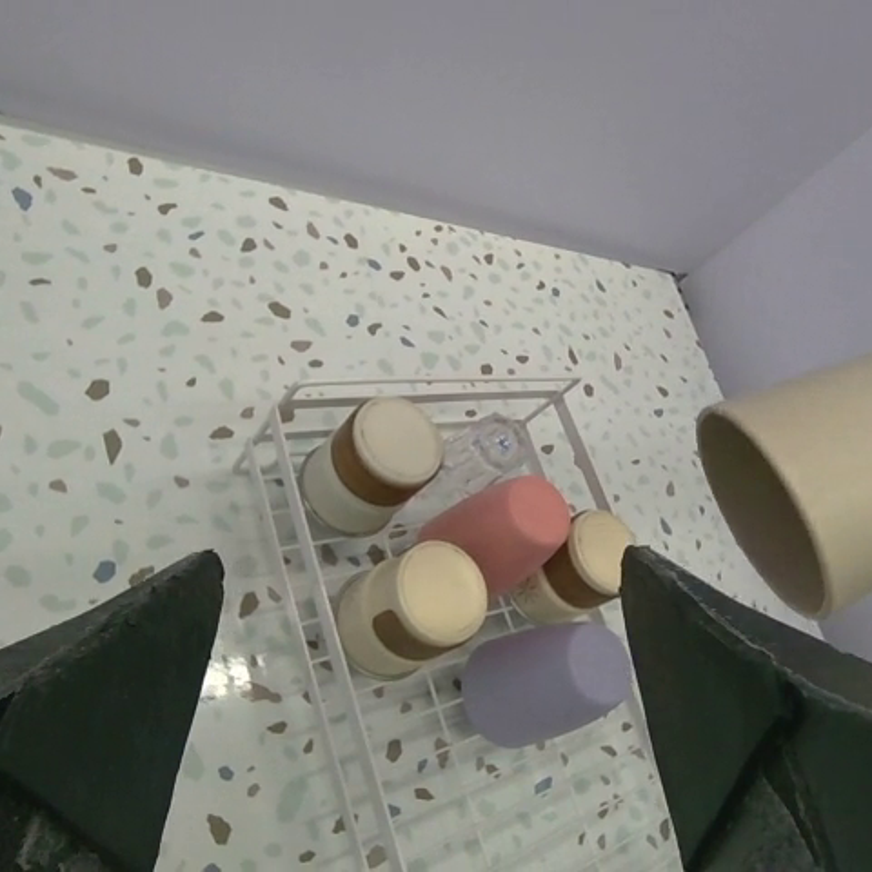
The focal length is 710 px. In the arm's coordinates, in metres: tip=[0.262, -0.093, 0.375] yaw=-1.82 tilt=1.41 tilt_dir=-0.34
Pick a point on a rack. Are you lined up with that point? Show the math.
Rack: pixel (469, 800)
Where the gripper would land if lowered vertically: (137, 759)
Error right in the image ≈ 0.233 m
Error up in the image ≈ -0.012 m
Image right, in the arm's axes = (cos(yaw), sin(yaw)) = (cos(-1.82), sin(-1.82)) = (-0.247, -0.969)
Image up, in the arm's axes = (-sin(yaw), cos(yaw)) = (0.969, -0.247)
Move = error right * image right + error up * image up = 0.233 * (-0.247, -0.969) + (-0.012) * (0.969, -0.247) = (-0.069, -0.223) m
New position = tip + move = (0.262, -0.093) + (-0.069, -0.223) = (0.193, -0.316) m
Distance to move = sqrt((-0.069)^2 + (-0.223)^2) = 0.233 m
Lined up (within 0.02 m)? 0.233 >= 0.02, so no
